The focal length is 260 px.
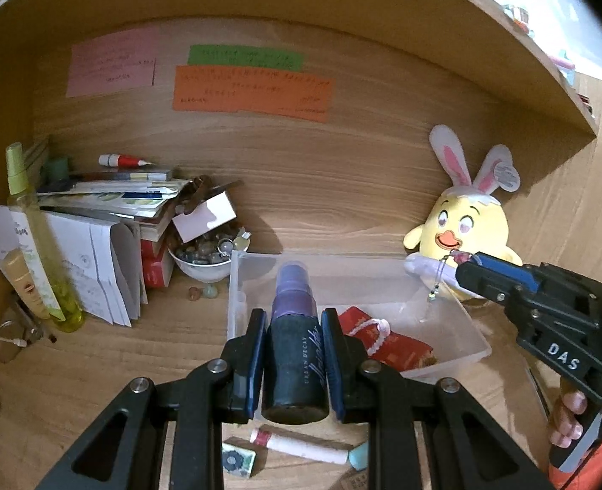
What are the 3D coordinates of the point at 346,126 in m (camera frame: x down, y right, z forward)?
(-0.165, 0.064, 0.334)

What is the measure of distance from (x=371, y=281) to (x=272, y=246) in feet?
0.546

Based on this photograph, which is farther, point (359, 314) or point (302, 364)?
point (359, 314)

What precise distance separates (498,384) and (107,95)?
0.656 m

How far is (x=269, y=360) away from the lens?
0.299 ft

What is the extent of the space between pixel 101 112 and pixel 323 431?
46.0 cm

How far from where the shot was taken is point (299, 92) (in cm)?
29.7

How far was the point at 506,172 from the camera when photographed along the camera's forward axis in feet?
1.050

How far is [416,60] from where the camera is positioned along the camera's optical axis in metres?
0.285

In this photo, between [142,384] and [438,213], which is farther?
[438,213]

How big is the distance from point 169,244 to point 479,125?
20.74 inches

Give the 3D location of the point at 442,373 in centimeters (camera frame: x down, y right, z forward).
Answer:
(11.9, 13.4, 19.8)

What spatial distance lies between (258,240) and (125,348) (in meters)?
0.251

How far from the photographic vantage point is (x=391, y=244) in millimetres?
462

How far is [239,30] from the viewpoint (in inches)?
9.29

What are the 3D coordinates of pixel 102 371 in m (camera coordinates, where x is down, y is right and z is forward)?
(0.129, -0.204, 0.187)

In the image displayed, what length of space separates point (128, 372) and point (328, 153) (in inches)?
14.45

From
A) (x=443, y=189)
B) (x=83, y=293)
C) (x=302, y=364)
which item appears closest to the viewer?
(x=302, y=364)

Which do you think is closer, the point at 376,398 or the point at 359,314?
the point at 376,398

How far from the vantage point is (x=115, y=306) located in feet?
0.734

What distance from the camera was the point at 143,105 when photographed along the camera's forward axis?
0.260 metres

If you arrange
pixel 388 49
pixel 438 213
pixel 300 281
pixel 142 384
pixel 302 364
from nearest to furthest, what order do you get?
pixel 142 384 < pixel 302 364 < pixel 300 281 < pixel 388 49 < pixel 438 213

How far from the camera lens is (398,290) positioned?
350 millimetres
